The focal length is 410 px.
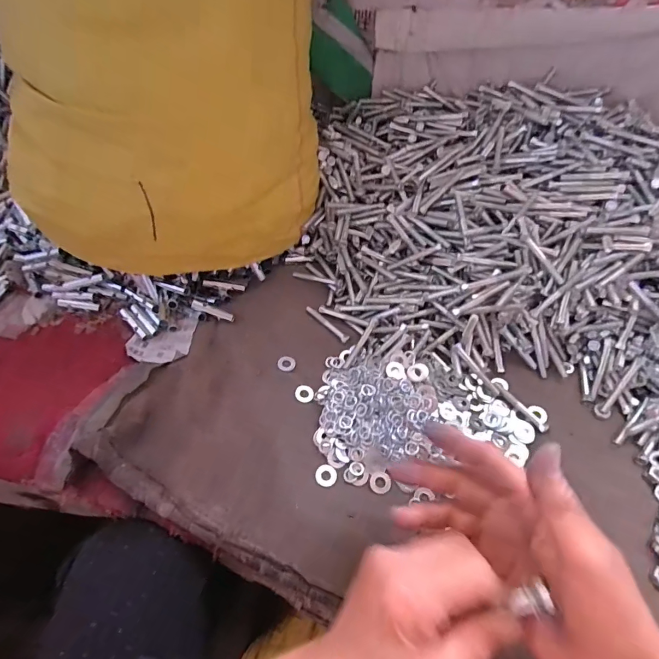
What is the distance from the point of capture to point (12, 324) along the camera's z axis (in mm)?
432

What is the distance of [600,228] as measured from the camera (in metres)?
0.382

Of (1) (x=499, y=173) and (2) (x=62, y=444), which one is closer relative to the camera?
(2) (x=62, y=444)

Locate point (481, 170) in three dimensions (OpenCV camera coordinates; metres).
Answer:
(0.160, -0.167, 0.434)

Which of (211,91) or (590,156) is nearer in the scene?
(211,91)

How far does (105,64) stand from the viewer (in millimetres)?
339

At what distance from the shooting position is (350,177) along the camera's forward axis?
46.5 cm

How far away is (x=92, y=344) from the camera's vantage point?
410 mm

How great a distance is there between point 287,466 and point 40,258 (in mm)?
355

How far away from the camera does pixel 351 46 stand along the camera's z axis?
492 mm

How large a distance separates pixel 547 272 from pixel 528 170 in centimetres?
12.5

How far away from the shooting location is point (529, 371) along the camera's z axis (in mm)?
395

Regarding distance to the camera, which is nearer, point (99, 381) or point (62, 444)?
point (62, 444)

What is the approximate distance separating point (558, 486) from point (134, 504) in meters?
0.304

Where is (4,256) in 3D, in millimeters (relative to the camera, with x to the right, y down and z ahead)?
(-373, -84, 475)

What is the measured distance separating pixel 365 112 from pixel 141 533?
50.4 centimetres

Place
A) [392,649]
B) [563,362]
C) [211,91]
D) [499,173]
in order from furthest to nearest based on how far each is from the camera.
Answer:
[499,173]
[563,362]
[211,91]
[392,649]

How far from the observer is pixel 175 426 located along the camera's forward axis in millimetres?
346

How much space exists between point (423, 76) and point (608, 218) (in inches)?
10.77

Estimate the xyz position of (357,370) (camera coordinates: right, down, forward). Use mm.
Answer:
(26, 38, 385)

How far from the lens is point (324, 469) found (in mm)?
343

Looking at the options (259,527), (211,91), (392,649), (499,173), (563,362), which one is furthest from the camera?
(499,173)

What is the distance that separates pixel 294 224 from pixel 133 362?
0.216 m
